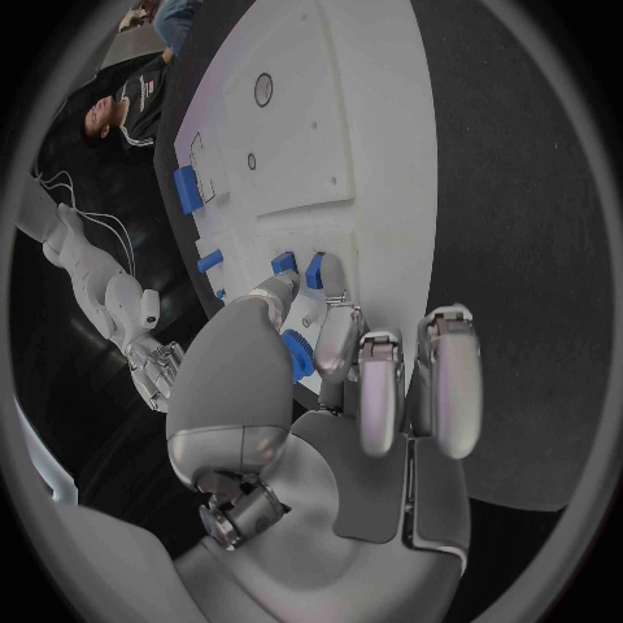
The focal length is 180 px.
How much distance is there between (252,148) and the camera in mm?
122

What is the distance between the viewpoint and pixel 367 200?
98mm

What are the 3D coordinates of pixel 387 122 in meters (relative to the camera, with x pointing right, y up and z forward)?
(0.039, 0.081, 0.068)

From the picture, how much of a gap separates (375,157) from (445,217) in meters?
0.047

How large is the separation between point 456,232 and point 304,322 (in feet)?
0.453

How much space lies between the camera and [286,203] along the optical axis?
0.128 metres

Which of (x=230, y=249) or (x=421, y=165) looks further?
(x=230, y=249)

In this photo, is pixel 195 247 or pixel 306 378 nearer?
pixel 306 378

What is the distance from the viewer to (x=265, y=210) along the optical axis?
14.7 centimetres

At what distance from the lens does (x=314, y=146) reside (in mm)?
93

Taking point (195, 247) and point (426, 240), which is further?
point (195, 247)

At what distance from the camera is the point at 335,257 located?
0.122 metres

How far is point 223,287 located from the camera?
0.292m

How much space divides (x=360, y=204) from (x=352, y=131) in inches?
1.46

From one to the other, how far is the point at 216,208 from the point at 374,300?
0.754ft

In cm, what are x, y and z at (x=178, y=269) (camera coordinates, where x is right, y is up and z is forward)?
(-78.2, 19.9, 82.9)

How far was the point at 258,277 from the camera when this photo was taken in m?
0.211

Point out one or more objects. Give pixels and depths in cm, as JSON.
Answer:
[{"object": "small blue peg", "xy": [221, 293], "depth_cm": 28.7}]
